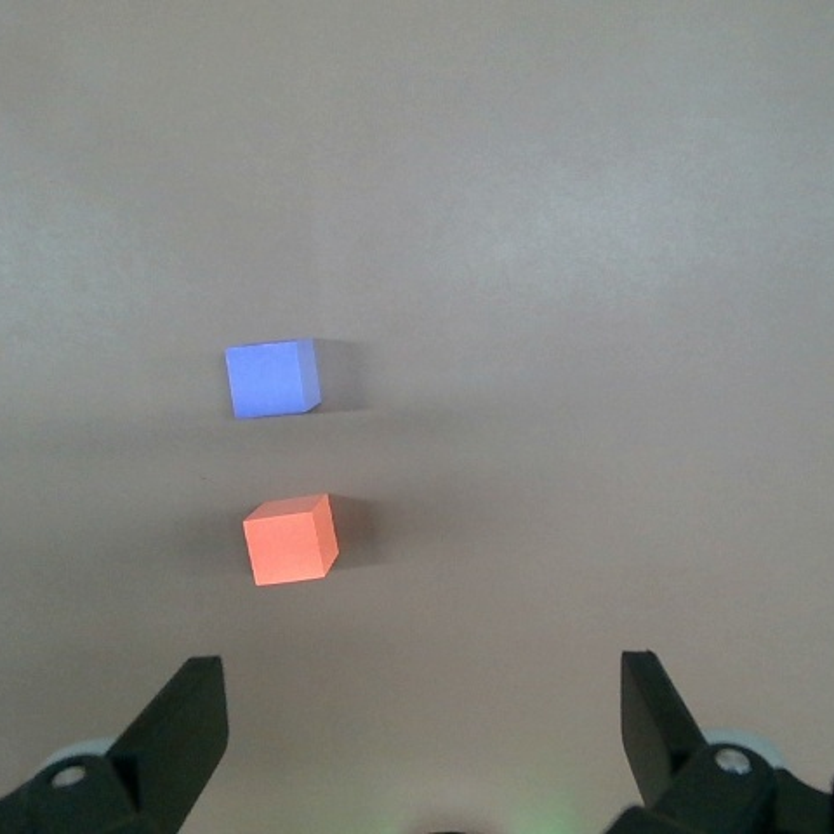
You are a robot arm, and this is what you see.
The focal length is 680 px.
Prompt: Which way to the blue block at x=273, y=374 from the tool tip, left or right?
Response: It's left for the blue block at x=273, y=374.

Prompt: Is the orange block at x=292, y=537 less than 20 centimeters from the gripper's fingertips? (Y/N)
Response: N

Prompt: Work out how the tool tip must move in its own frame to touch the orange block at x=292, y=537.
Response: Move the gripper 13.6 centimeters left, 9.0 centimeters down and 40.8 centimeters forward.

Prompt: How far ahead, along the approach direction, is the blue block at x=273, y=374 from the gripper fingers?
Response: 39.7 centimeters more.

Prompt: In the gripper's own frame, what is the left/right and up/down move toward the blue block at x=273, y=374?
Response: Aligning the claw with the blue block at x=273, y=374 in the gripper's frame takes 14.5 centimeters left and 5.2 centimeters up.

